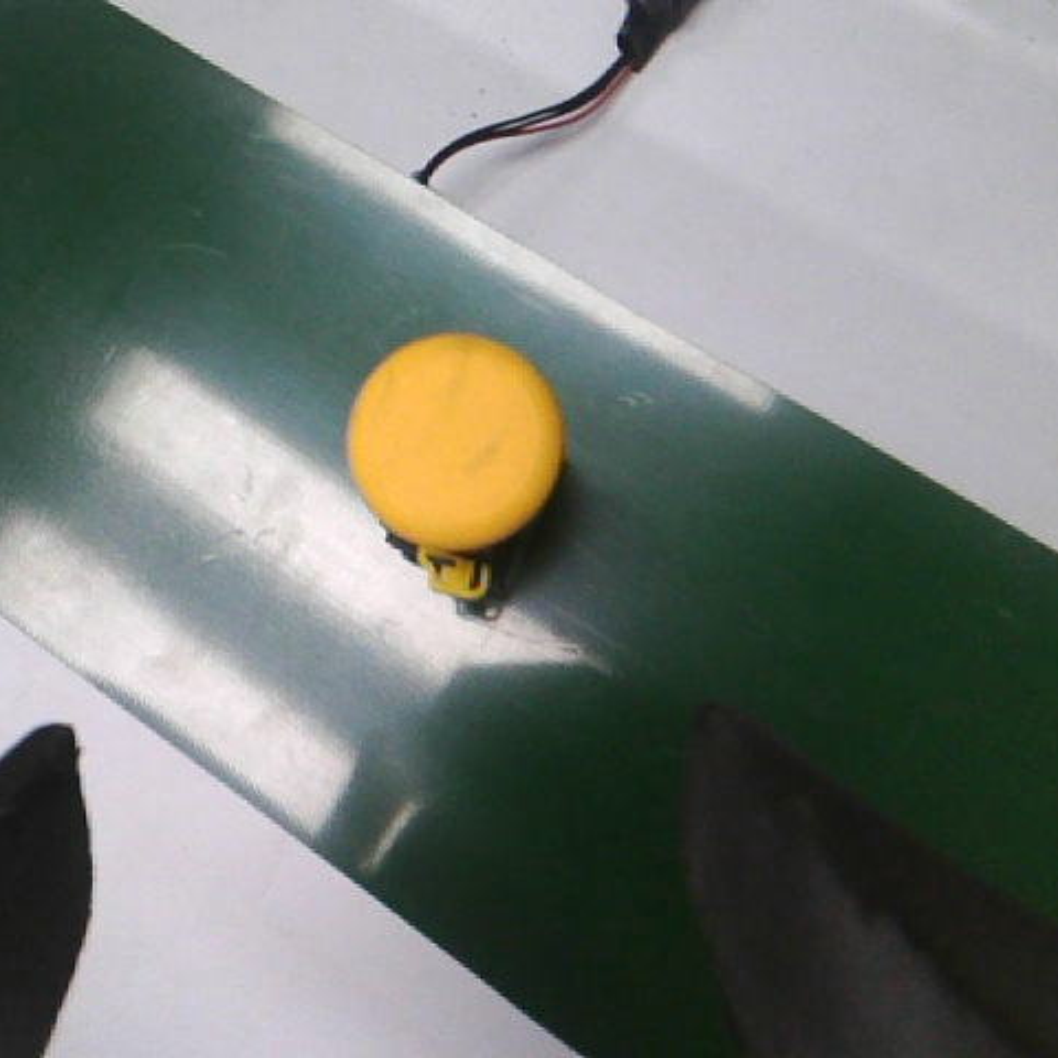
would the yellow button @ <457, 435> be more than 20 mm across Yes
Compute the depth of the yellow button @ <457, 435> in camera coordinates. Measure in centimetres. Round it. It's 19 cm away.
